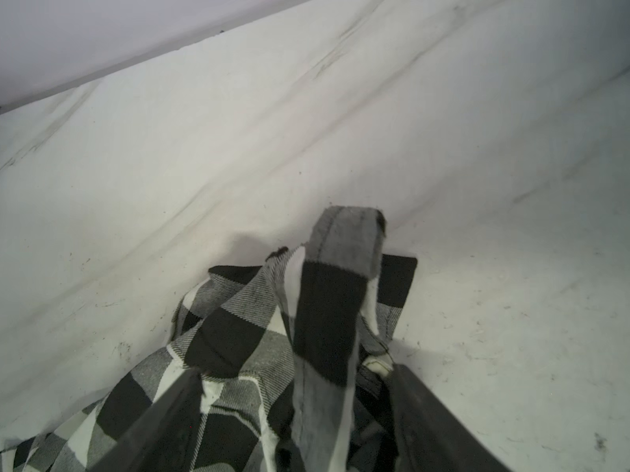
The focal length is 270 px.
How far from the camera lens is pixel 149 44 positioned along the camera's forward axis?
0.31m

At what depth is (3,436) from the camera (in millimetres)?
291

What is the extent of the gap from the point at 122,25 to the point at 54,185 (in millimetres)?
212

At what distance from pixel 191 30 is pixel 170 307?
0.948 ft

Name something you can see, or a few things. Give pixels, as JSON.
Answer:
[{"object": "shirt", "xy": [340, 285]}]

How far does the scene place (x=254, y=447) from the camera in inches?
7.01

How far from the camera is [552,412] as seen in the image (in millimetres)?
157

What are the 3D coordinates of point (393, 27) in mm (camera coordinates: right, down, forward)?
(61, -155, 213)

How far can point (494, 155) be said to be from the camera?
0.18 metres

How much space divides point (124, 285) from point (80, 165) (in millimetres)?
175

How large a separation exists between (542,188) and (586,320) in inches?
2.83

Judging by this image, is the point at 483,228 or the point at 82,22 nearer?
the point at 483,228

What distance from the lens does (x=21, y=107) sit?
38.0cm

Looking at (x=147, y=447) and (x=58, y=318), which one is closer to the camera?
(x=147, y=447)

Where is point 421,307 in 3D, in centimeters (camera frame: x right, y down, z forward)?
(6.9, 4.4, 18.2)

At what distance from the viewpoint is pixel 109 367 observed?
0.26 meters

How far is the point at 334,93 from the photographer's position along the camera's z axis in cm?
22.0

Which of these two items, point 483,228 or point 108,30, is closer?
point 483,228
